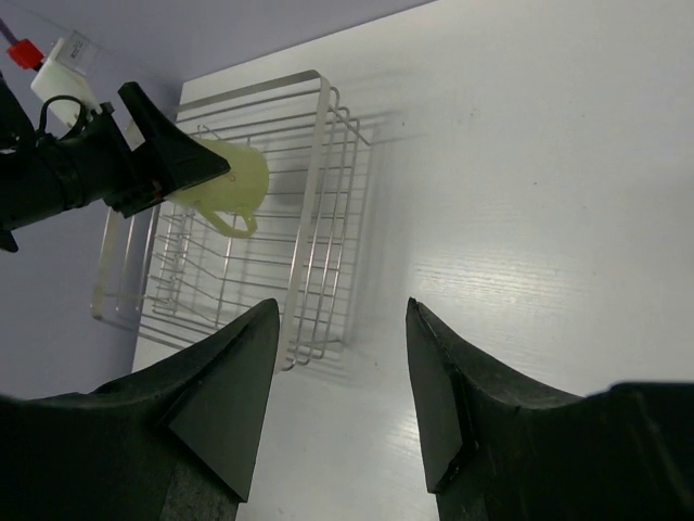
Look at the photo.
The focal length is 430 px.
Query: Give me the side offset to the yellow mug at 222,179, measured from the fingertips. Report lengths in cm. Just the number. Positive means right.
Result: -14.3
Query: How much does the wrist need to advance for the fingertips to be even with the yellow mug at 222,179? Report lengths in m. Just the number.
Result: 0.283
